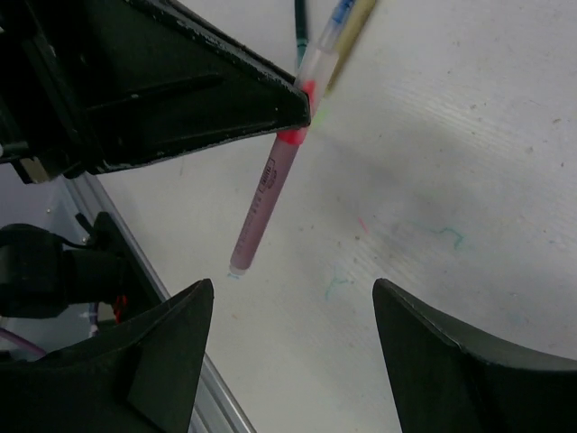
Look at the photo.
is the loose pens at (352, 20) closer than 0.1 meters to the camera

No

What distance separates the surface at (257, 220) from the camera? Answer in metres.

0.169 meters

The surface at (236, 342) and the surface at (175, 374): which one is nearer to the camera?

The surface at (175, 374)

